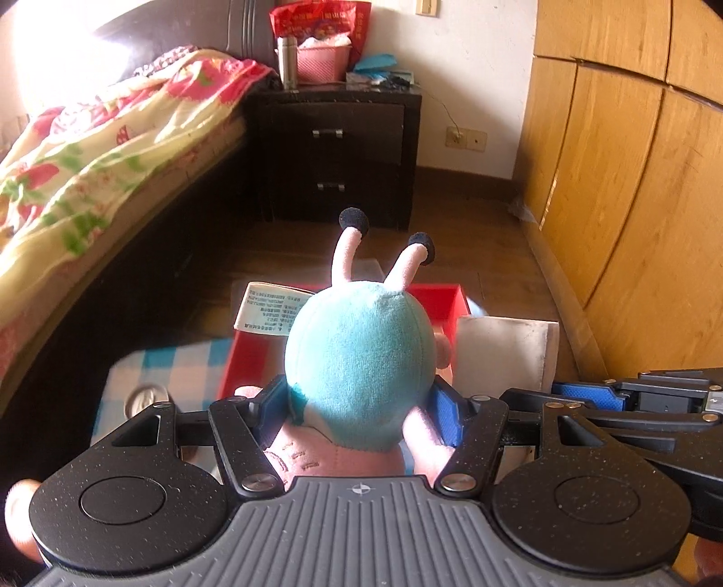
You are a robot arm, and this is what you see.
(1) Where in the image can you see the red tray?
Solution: (452, 294)
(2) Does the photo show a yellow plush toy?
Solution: No.
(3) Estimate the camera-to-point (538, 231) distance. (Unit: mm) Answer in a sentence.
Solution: Looking through the camera, point (538, 231) is about 1019 millimeters away.
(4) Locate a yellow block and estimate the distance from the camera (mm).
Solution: There isn't a yellow block in this view.
